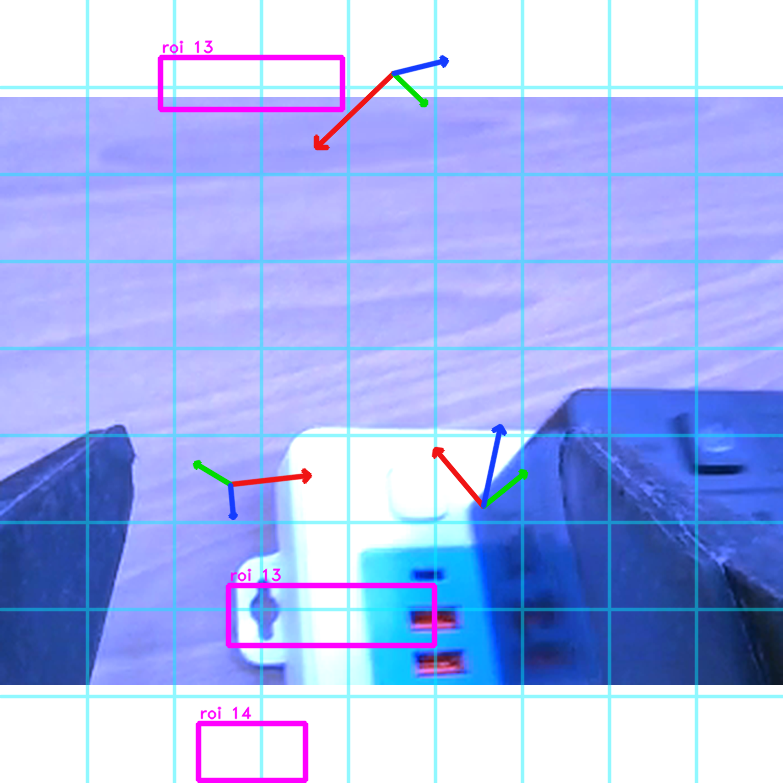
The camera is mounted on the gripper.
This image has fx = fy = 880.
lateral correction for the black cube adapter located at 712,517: Right: 4.4 centimetres.
